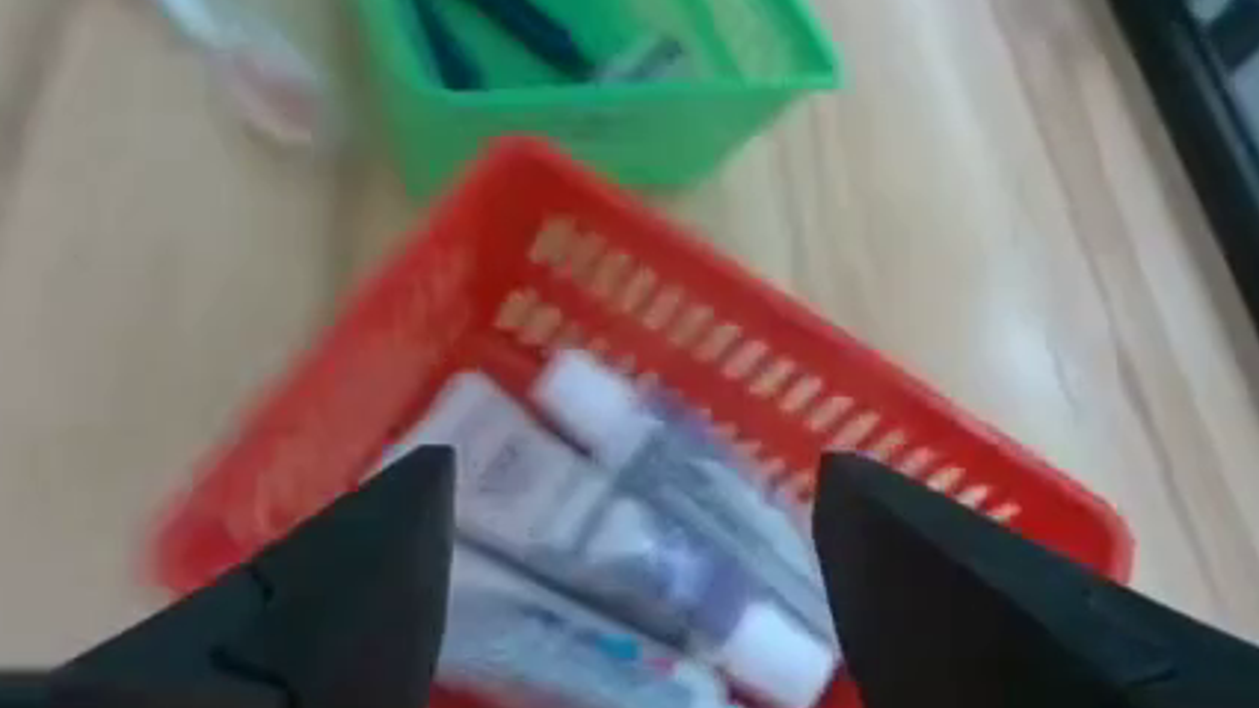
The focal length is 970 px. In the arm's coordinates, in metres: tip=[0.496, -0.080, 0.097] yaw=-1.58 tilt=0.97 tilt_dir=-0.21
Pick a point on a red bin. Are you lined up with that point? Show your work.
Red bin: pixel (365, 422)
Spot straight below the gripper: (487, 667)
Offset right in the image ≈ -0.029 m
Offset up in the image ≈ 0.042 m
Image right, in the arm's axes = (cos(yaw), sin(yaw)) = (cos(-1.58), sin(-1.58)) = (-0.009, -1.000)
Image up, in the arm's axes = (-sin(yaw), cos(yaw)) = (1.000, -0.009)
Move = offset right · image right + offset up · image up = -0.029 · (-0.009, -1.000) + 0.042 · (1.000, -0.009) = (0.042, 0.029) m
Target = tip + move = (0.496, -0.080) + (0.042, 0.029) = (0.538, -0.051) m
Distance to move = √(0.042² + 0.029²) = 0.051 m
Lined up (within 0.02 m)? 0.051 ≥ 0.02, so no
